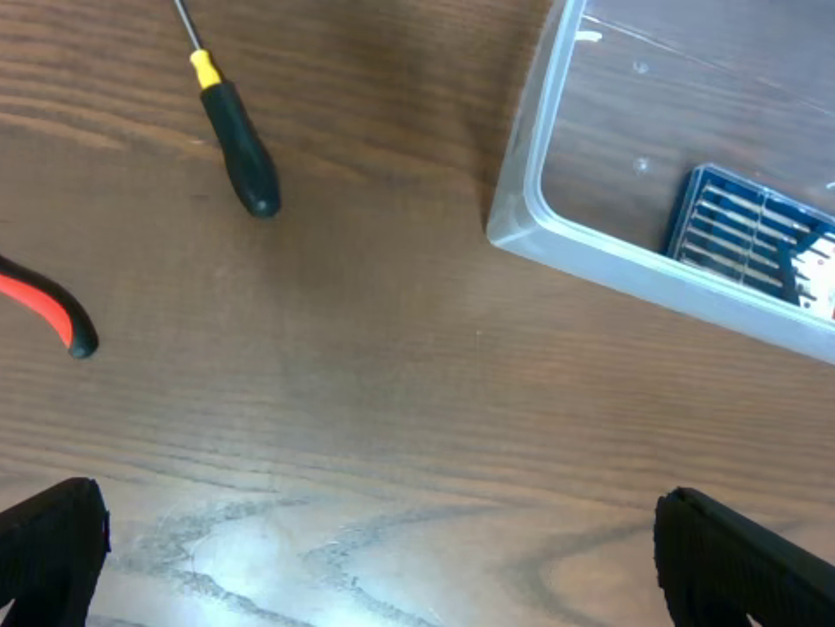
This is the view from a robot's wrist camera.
the screwdriver at pixel (x=249, y=164) left or right of hand: Left.
the screwdriver at pixel (x=249, y=164) depth (from camera): 307 millimetres.
